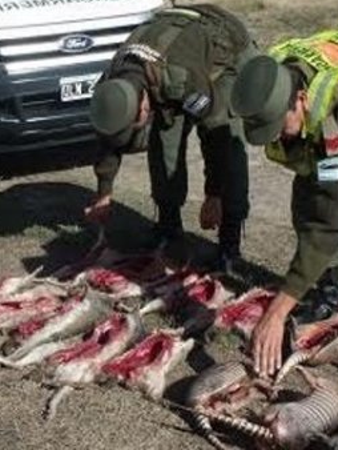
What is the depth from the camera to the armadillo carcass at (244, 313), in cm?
445.7
